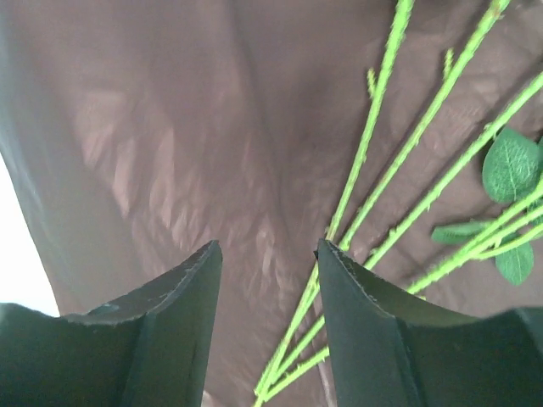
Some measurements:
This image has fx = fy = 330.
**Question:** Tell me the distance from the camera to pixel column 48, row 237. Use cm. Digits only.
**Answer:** 33.1

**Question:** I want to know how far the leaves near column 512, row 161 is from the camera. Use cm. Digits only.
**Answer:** 17.6

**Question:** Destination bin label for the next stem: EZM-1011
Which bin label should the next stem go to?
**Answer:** EZM-1011

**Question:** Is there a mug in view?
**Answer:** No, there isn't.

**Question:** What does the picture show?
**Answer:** Two dark gripper fingers are over a brownish, wrinkled surface with several bright green stems and a few green leaves on the right.

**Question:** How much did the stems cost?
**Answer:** Can't tell from the photo.

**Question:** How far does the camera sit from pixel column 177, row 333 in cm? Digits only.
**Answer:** 7.9

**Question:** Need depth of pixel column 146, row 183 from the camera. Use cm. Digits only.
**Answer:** 26.8

